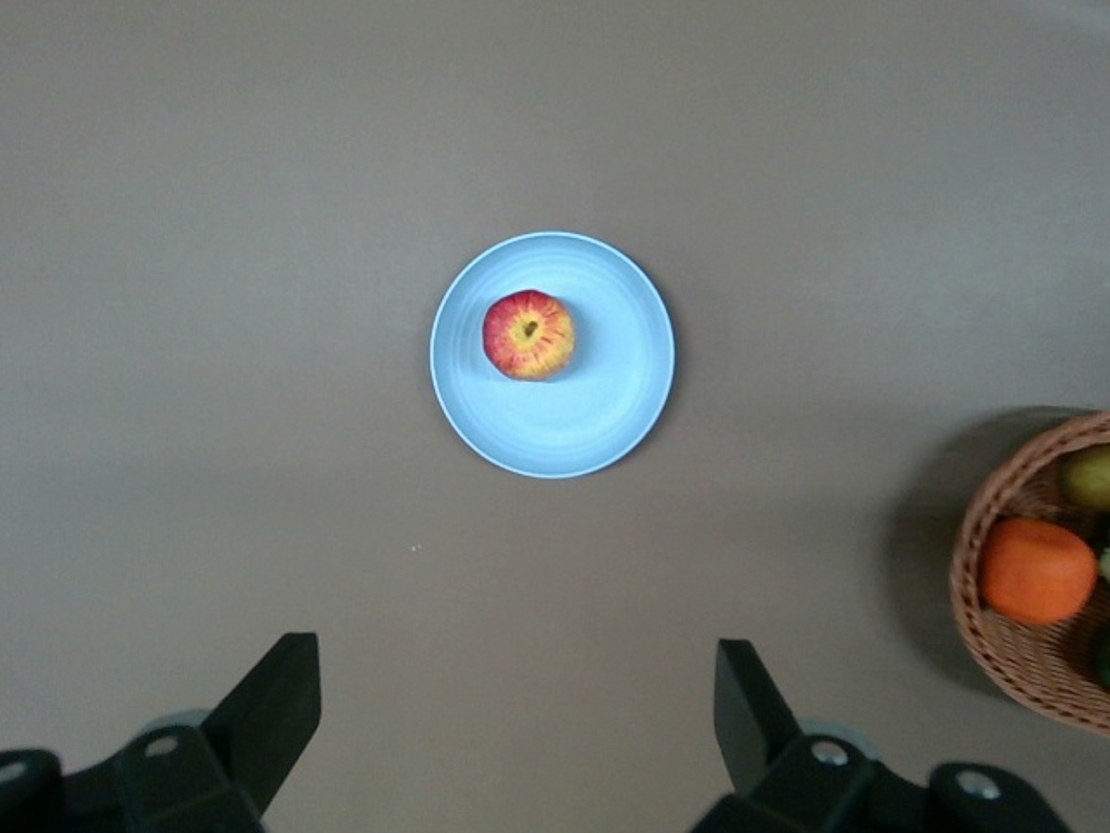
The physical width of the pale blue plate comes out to 20.0 cm.
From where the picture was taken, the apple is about 50.5 cm away.
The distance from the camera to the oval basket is 52.2 cm.
